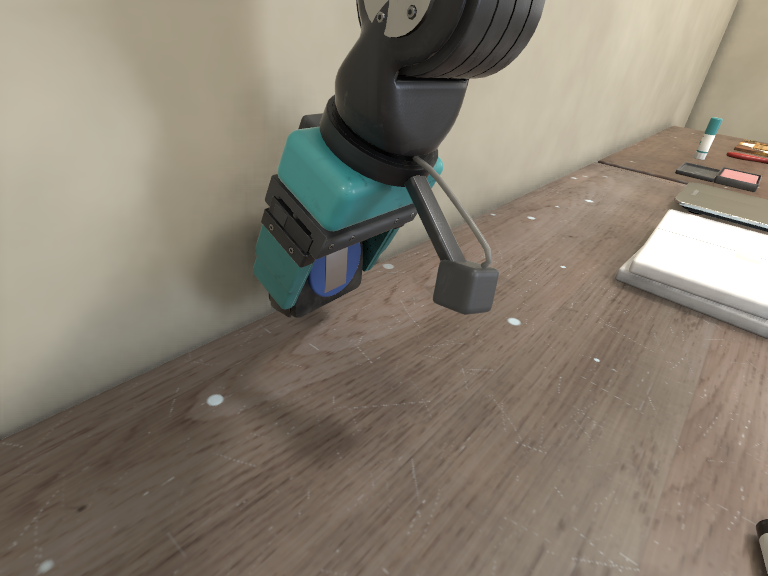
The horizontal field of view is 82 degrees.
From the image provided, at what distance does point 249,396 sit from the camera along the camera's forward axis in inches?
11.64

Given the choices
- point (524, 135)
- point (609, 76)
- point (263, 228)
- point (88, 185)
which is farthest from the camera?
point (609, 76)

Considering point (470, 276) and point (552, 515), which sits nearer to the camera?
point (470, 276)

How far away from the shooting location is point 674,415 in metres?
0.318

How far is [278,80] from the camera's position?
29.8 centimetres

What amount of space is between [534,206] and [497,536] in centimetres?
54.5

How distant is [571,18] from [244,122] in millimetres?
533

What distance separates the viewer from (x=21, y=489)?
0.745ft

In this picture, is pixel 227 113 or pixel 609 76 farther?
pixel 609 76

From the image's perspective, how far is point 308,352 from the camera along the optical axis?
339 mm

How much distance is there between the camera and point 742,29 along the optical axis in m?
1.610

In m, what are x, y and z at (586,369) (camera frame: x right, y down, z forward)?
(0.161, 0.065, 0.354)

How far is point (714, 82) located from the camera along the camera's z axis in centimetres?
170.9

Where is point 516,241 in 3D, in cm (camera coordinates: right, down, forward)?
(16.7, -5.8, 55.9)

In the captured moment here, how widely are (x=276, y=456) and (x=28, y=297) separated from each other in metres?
0.158

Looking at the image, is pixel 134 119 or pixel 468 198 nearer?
pixel 134 119

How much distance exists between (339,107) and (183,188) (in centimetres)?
11.7

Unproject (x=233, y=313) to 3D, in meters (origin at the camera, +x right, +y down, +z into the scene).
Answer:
(-0.118, 0.020, 0.349)

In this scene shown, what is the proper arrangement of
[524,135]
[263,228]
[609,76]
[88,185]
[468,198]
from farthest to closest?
[609,76]
[524,135]
[468,198]
[263,228]
[88,185]

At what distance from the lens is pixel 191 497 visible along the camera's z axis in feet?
0.761

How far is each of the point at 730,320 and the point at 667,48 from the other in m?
0.959

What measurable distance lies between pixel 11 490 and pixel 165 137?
20.2cm

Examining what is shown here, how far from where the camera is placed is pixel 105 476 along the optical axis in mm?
237
